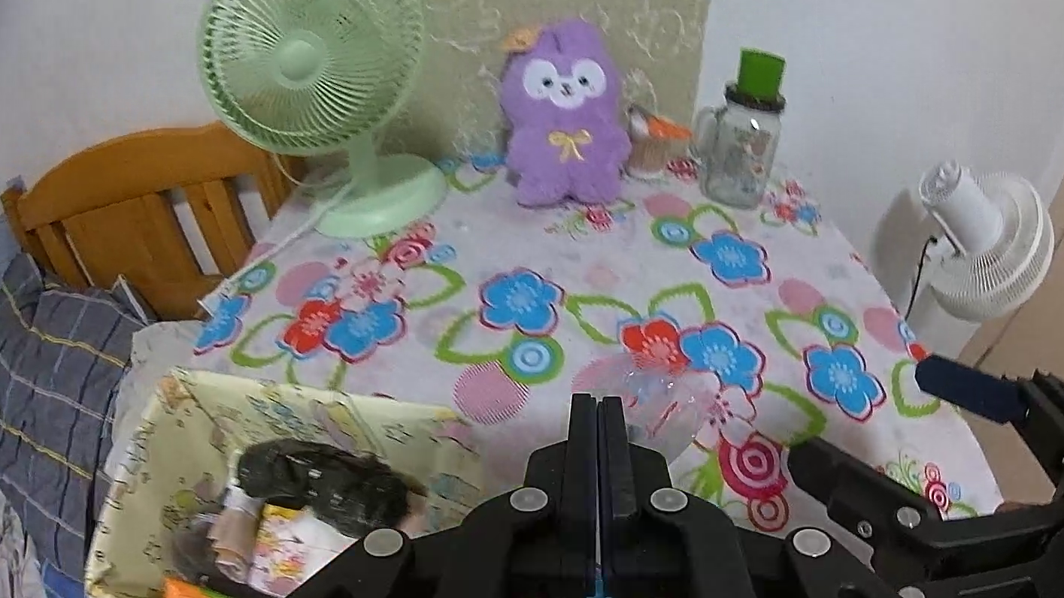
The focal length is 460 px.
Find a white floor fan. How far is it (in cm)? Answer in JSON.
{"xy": [968, 244], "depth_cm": 58.2}
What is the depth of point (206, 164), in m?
0.496
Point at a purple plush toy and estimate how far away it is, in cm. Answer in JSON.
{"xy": [565, 124], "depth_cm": 47.4}
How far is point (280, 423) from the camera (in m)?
0.206
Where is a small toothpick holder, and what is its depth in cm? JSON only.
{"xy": [656, 146], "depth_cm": 54.4}
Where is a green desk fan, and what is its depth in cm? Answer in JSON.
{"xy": [313, 64], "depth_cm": 29.0}
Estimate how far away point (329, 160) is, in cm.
56.9
